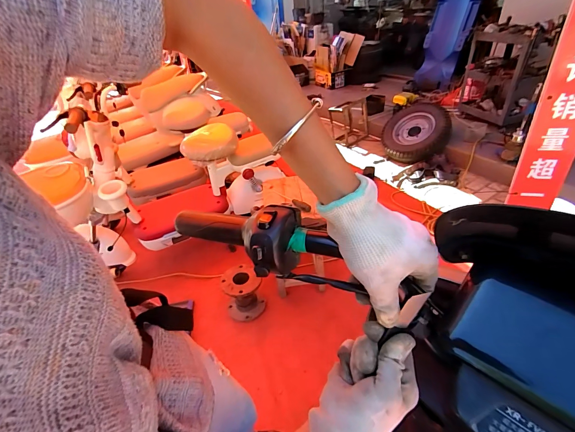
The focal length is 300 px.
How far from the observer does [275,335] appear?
1433mm

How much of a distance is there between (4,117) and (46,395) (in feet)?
0.560

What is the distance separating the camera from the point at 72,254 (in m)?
0.198

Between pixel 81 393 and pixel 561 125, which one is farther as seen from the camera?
pixel 561 125

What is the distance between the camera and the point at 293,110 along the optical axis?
223 mm

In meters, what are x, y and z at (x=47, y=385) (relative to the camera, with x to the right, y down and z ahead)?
(-0.130, 0.091, 0.163)

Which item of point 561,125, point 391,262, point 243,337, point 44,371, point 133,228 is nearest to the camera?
point 44,371

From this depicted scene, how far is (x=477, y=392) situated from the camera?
24.4cm

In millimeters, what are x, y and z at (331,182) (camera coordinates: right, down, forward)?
(33, -25, 224)

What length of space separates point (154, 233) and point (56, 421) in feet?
5.501

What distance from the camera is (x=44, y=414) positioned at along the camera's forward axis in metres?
0.157

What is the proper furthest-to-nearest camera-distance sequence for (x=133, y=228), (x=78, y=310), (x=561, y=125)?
(x=133, y=228)
(x=561, y=125)
(x=78, y=310)

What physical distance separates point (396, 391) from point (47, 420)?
9.46 inches

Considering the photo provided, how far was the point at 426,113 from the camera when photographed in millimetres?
2578

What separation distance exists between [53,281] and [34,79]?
4.73 inches

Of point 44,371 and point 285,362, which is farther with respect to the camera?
point 285,362

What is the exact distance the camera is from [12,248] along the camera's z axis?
0.163m

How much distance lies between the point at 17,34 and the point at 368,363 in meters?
0.331

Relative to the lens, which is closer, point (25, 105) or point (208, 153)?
point (25, 105)

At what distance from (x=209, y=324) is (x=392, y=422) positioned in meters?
1.374

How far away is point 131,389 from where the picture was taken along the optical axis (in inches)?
9.19

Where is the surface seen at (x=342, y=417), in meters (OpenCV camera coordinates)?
(0.047, 0.172, 0.259)

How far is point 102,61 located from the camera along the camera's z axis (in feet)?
0.629
